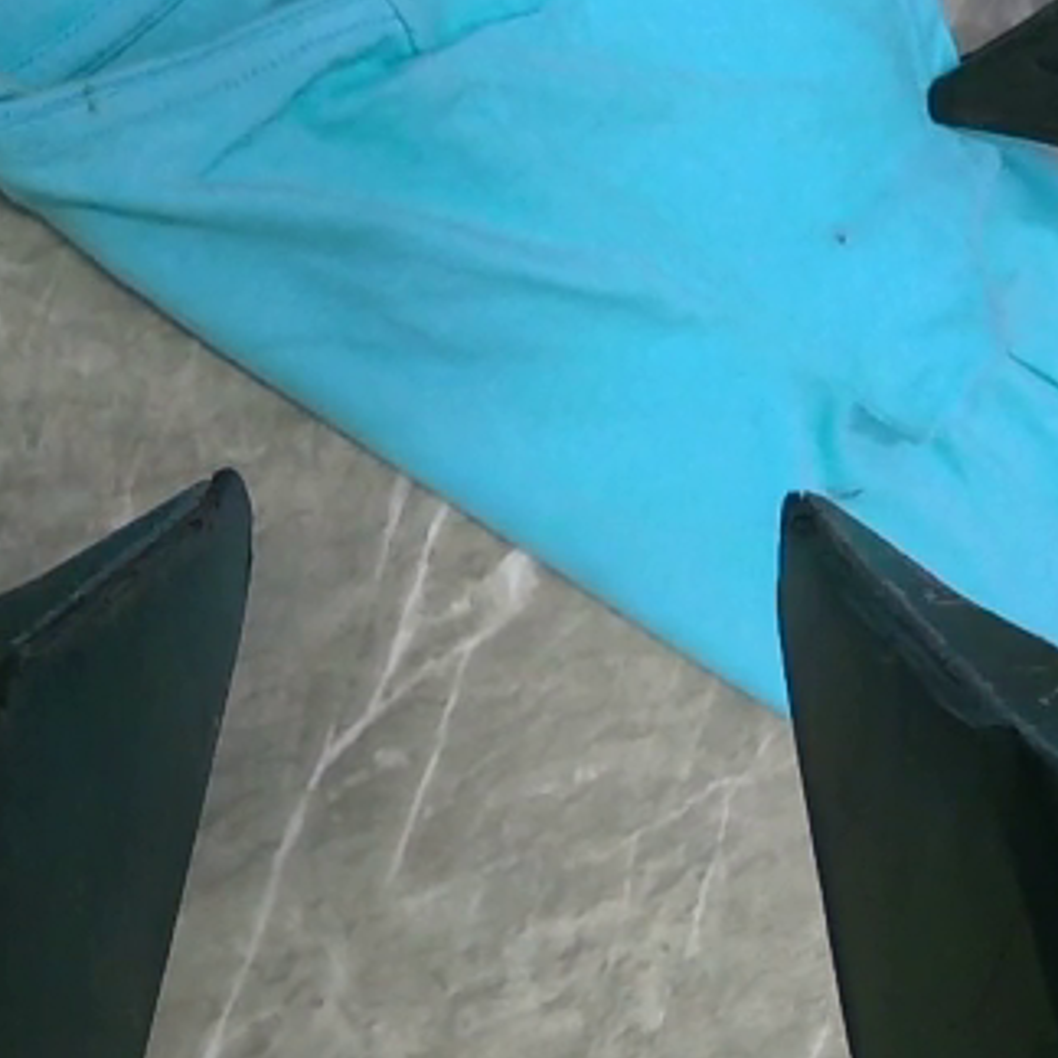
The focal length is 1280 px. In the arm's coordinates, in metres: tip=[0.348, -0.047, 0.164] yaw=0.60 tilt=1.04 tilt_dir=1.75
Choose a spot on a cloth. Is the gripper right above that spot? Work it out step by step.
Cloth: pixel (569, 187)
Going straight down, the gripper lands at: (136, 464)
Offset right in the picture ≈ 0.104 m
Offset up in the picture ≈ 0.068 m
Picture right, in the arm's axes = (cos(yaw), sin(yaw)) = (cos(0.60), sin(0.60)) = (0.825, 0.565)
Picture up, in the arm's axes = (-sin(yaw), cos(yaw)) = (-0.565, 0.825)
Move = offset right · picture right + offset up · picture up = 0.104 · (0.825, 0.565) + 0.068 · (-0.565, 0.825) = (0.047, 0.115) m
New position = tip + move = (0.348, -0.047) + (0.047, 0.115) = (0.395, 0.068) m
Length of the move = √(0.047² + 0.115²) = 0.124 m
Lined up (within 0.02 m)? 0.124 ≥ 0.02, so no
